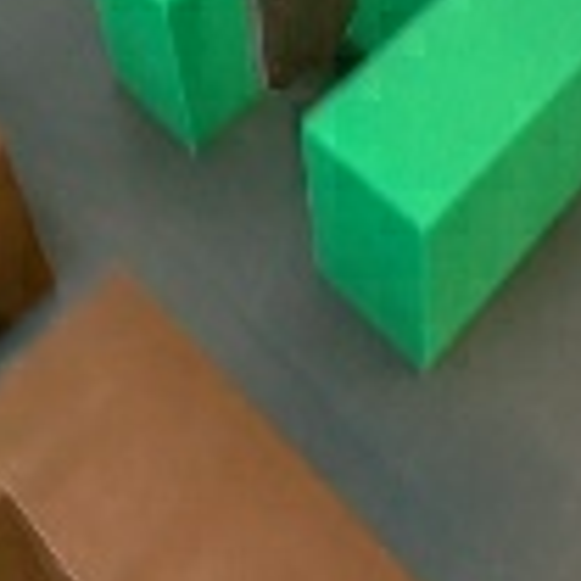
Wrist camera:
How much distance separates the camera from pixel [555, 209] in mm? Just the number.
179
Camera distance of pixel [220, 332] in mm? Just the number.
176
How far is pixel [460, 572] from where the picture was taken in mm? Just the number.
144
What is the distance between the camera and pixel [231, 550] in mm? Just the number.
118
What is the distance between the camera and pixel [544, 533] in mm? Just the number.
146
How distant is pixel [377, 527] from pixel [544, 533] in mm? Just the number.
29
If I'm looking through this camera, how far away is pixel [377, 527] in mm? Just the number.
151
